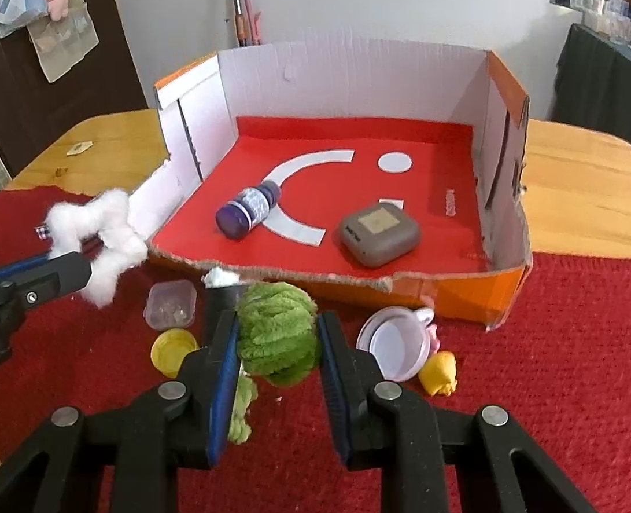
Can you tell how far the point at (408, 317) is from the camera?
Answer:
about 18.8 cm
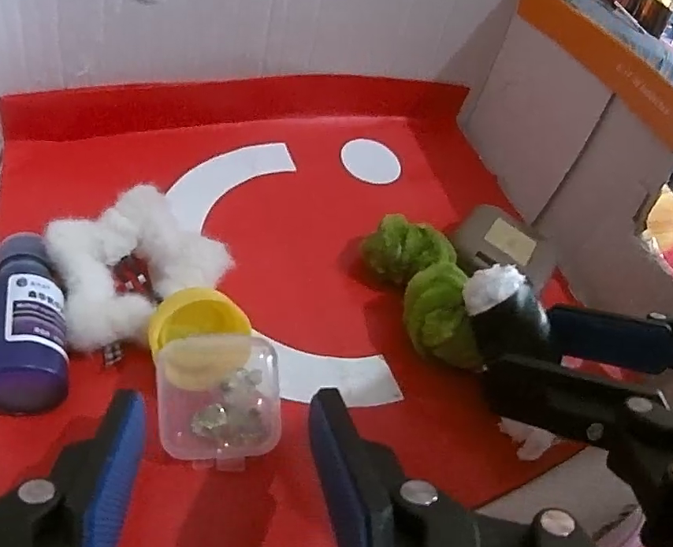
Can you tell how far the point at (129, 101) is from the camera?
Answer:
about 19.5 cm
